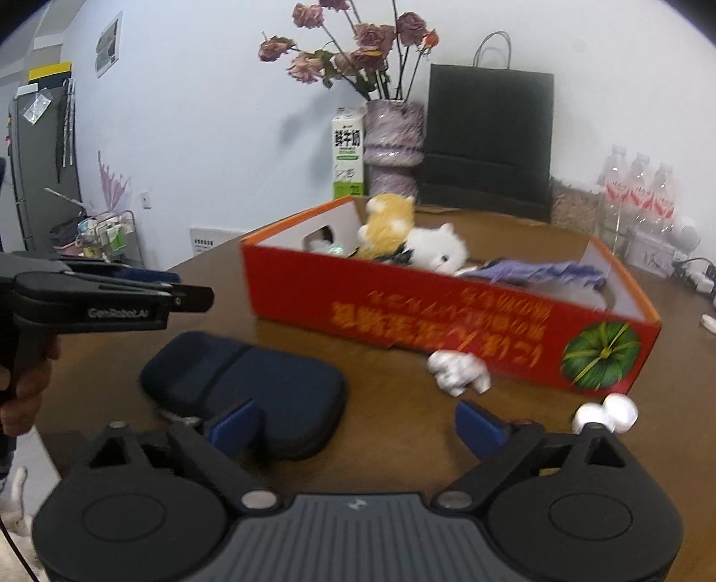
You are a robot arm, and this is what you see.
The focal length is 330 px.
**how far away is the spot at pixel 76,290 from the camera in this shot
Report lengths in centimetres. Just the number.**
10.7

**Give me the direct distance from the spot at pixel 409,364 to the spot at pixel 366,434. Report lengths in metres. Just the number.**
0.072

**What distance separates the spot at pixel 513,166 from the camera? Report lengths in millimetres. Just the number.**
531

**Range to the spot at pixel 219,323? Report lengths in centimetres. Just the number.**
29.3

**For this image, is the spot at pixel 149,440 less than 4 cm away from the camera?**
No.

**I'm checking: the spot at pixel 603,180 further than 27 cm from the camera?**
Yes.

